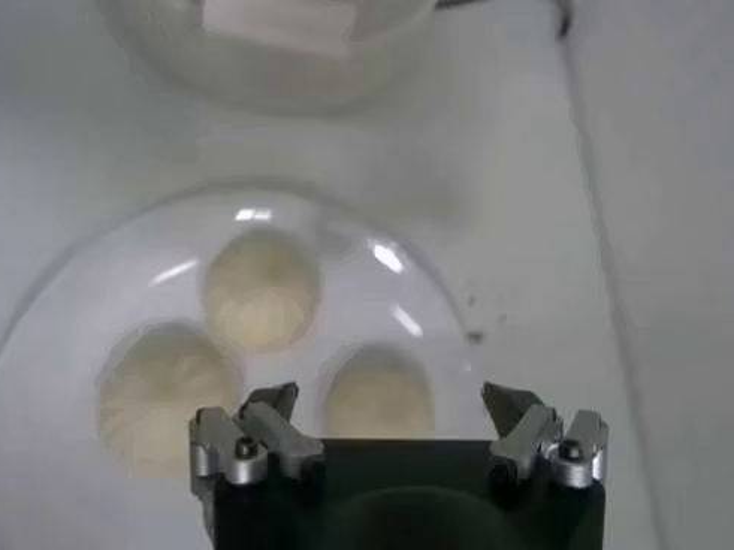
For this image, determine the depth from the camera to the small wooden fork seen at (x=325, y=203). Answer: I can't answer that: there isn't a small wooden fork in the photo.
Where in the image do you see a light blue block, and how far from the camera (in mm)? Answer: I don't see a light blue block.
